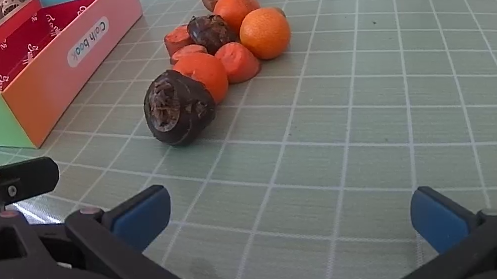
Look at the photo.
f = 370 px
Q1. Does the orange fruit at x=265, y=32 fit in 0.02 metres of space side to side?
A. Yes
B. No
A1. B

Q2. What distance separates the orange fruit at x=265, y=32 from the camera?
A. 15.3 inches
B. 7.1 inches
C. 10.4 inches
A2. C

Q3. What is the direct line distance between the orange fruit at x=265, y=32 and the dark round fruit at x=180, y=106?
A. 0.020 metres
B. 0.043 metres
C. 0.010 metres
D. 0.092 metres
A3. D

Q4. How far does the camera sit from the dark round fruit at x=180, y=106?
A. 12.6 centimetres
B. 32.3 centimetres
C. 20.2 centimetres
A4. C

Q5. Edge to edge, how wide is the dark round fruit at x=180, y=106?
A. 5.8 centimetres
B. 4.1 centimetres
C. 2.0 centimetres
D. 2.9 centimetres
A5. B

